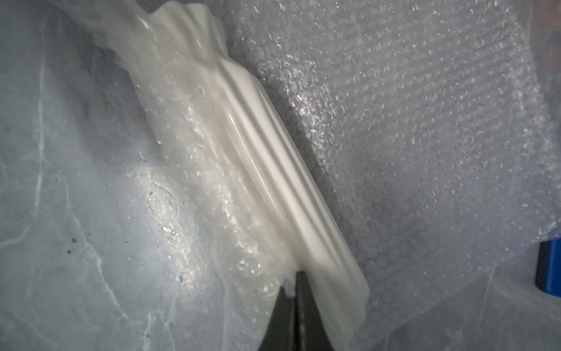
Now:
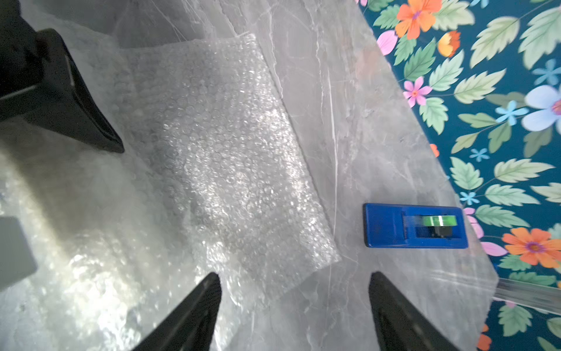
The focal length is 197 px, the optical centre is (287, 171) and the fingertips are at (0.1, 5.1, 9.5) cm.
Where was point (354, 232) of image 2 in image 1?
[523, 266]
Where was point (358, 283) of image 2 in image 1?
[516, 333]
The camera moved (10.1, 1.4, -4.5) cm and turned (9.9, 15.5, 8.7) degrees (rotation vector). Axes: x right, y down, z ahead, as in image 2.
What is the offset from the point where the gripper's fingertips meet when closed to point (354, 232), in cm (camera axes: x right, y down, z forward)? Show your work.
In image 1: (523, 266)
Lens distortion: small
Without the rotation = (523, 266) rotated by (-9.9, -15.5, -8.7) degrees = (445, 254)
Shift in x = 445 - 354 = 91 px
Pixels from centre = 445 - 287 = 158 px
Depth = (focal length · move right - pixels from centre · move ahead) / shift = (197 · 10.1 - 158 · (-4.5)) / 91 = (1989.7 - (-711)) / 91 = 2700.7 / 91 = 29.7 cm
Right of the camera ≈ 10.1 cm
Down from the camera ≈ 8.6 cm
Offset = (right, down, depth) - fingertips = (10.1, 8.6, 29.7) - (0.1, 5.1, 9.5) = (10.0, 3.5, 20.2) cm
If I closed now, would that point be between the fingertips? no
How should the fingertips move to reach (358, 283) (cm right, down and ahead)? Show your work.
In image 1: (516, 333)
Lens distortion: small
Without the rotation = (516, 333) rotated by (-9.9, -15.5, -8.7) degrees = (458, 316)
Shift in x = 458 - 358 = 100 px
Pixels from centre = 458 - 287 = 171 px
Depth = (focal length · move right - pixels from centre · move ahead) / shift = (197 · 10.1 - 171 · (-4.5)) / 100 = (1989.7 - (-769.5)) / 100 = 2759.2 / 100 = 27.6 cm
Right of the camera ≈ 10.0 cm
Down from the camera ≈ 14.7 cm
Offset = (right, down, depth) - fingertips = (10.0, 14.7, 27.6) - (0.1, 5.1, 9.5) = (9.9, 9.6, 18.1) cm
If I closed now, would that point be between the fingertips? no
